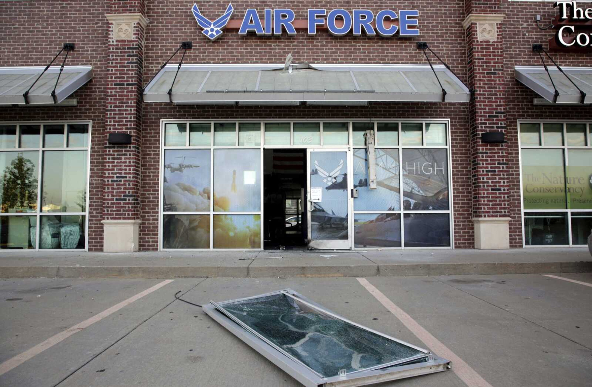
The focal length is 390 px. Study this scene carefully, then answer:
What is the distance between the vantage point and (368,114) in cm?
1000

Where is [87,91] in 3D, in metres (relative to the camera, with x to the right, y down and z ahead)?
(-5.35, -2.63, 9.97)

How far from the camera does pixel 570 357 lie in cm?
340

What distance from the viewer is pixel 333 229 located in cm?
985

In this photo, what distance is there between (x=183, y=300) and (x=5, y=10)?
9922 mm

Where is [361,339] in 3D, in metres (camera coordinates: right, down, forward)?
(0.60, 1.34, 3.55)

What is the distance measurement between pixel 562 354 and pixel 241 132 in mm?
8122

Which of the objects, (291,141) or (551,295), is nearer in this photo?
(551,295)

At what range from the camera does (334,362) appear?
10.00 ft

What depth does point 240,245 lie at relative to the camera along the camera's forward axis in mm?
9828

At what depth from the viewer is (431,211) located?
9.96m

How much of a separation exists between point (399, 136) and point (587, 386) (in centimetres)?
774

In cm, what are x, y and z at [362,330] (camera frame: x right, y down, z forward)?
(66, 135, 384)

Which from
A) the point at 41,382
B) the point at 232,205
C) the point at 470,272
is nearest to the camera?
the point at 41,382

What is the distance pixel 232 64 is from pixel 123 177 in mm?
3929

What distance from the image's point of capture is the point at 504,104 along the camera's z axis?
9.89 metres

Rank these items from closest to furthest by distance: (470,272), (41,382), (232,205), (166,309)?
1. (41,382)
2. (166,309)
3. (470,272)
4. (232,205)

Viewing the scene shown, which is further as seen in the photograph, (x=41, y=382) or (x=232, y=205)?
(x=232, y=205)

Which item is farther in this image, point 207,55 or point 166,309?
point 207,55

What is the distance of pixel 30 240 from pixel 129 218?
9.19 ft

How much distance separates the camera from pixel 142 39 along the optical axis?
995 centimetres

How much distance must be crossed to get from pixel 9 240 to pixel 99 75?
480 centimetres

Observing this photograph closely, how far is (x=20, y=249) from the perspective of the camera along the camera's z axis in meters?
9.82
